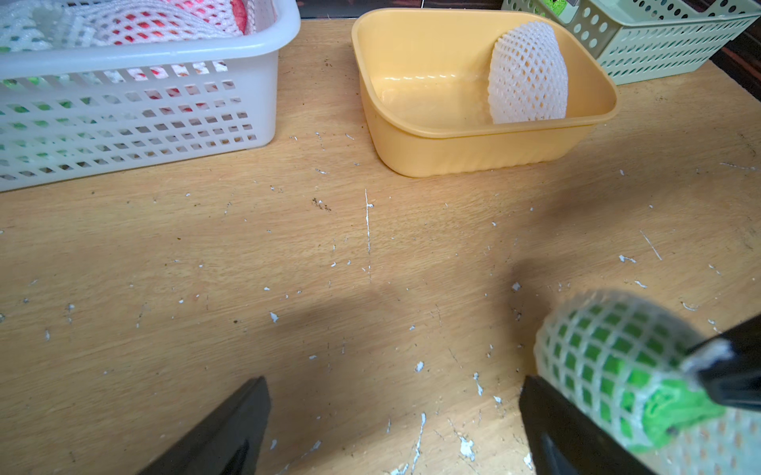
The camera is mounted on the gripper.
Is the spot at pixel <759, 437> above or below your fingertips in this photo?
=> Below.
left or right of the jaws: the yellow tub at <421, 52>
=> Right.
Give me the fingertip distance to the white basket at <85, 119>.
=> 23.5cm.
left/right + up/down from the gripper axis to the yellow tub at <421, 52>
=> 3.5cm right, then 12.9cm up.
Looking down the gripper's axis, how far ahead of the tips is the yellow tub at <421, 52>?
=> 28.2cm.
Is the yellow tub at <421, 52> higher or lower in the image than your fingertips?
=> Higher.
